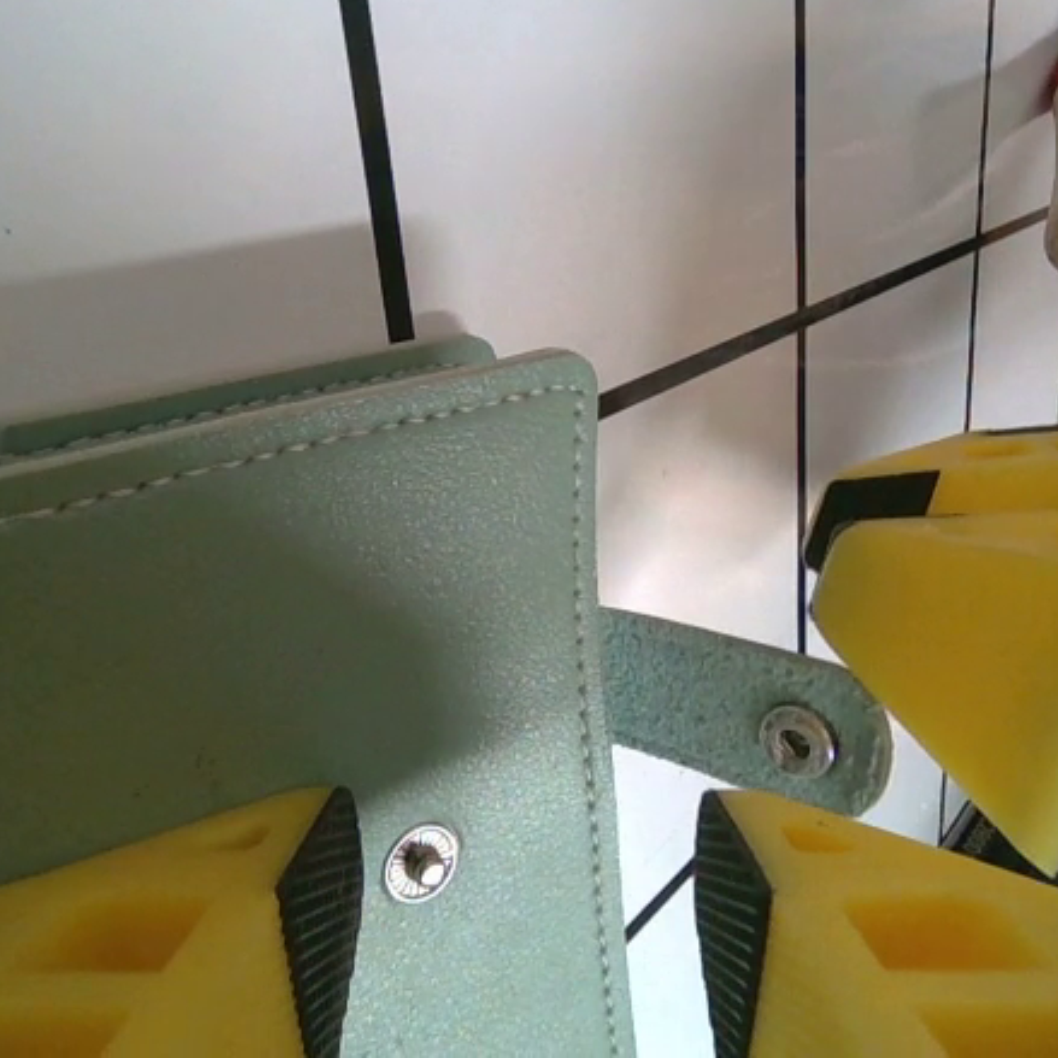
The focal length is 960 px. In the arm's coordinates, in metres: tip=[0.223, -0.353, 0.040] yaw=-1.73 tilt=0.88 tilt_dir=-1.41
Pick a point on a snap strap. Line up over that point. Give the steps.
Snap strap: pixel (770, 733)
Going straight down, the gripper lands at: (442, 790)
Offset right in the image ~ 0.031 m
Offset up in the image ~ 0.002 m
Image right, in the arm's axes = (cos(yaw), sin(yaw)) = (cos(-1.73), sin(-1.73)) = (-0.159, -0.987)
Image up, in the arm's axes = (-sin(yaw), cos(yaw)) = (0.987, -0.159)
Move = offset right * image right + offset up * image up = 0.031 * (-0.159, -0.987) + 0.002 * (0.987, -0.159) = (-0.003, -0.031) m
Target = tip + move = (0.223, -0.353) + (-0.003, -0.031) = (0.220, -0.384) m
Length of the move = sqrt((-0.003)**2 + (-0.031)**2) = 0.031 m
Lined up already (within 0.02 m)? 0.031 >= 0.02, so no
